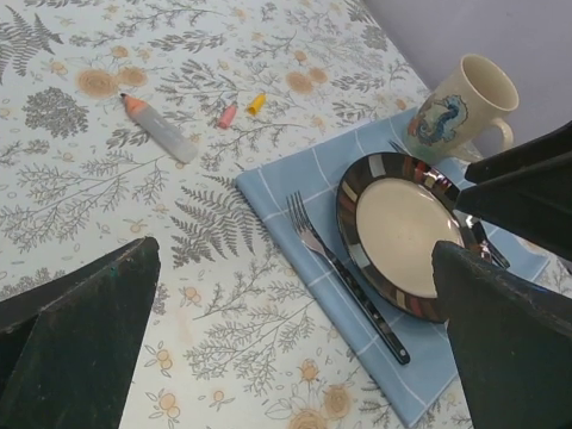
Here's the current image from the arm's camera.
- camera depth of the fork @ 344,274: 49.9 cm
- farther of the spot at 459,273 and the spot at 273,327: the spot at 273,327
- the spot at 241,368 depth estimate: 42.2 cm
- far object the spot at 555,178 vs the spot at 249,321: the spot at 249,321
